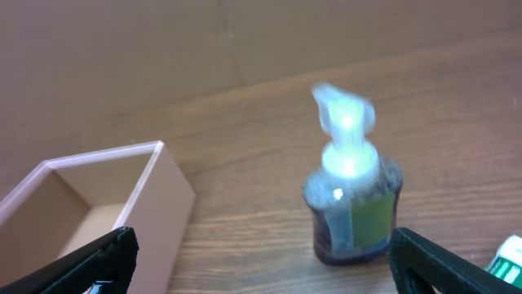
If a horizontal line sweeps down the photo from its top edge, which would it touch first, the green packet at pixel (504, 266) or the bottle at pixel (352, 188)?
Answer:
the bottle
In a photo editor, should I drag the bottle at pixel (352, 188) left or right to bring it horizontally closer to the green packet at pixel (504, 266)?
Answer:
right
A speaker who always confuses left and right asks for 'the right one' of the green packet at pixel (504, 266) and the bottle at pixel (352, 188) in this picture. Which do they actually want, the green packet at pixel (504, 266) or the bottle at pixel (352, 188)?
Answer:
the bottle
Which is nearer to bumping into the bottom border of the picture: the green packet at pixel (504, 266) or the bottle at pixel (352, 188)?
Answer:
the green packet
